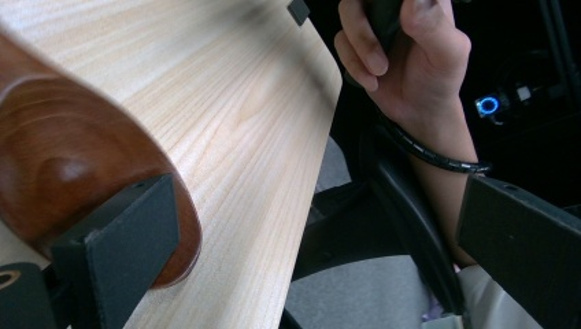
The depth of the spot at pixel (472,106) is 109 centimetres.
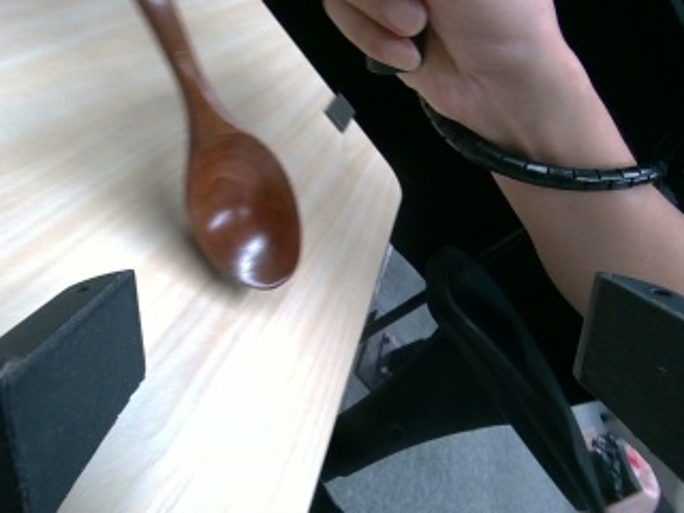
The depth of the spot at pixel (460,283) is 34 centimetres.
